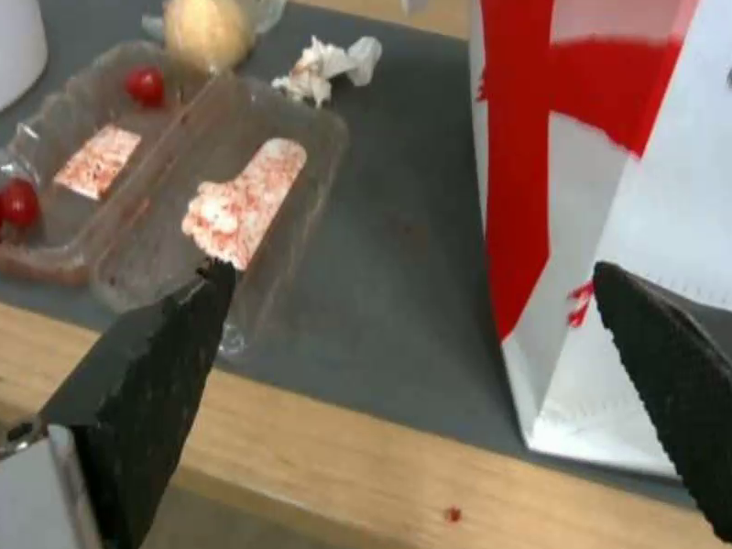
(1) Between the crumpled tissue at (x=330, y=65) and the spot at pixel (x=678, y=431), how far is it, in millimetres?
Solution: Around 392 millimetres
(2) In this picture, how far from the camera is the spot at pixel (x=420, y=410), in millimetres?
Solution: Around 258 millimetres
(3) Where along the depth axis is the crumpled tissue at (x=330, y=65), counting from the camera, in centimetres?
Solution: Around 42.8 centimetres
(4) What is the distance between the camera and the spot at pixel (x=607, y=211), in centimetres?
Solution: Around 17.9 centimetres
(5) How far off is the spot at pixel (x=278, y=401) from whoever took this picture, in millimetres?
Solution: Around 257 millimetres
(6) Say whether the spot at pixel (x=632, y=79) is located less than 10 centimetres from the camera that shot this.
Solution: No
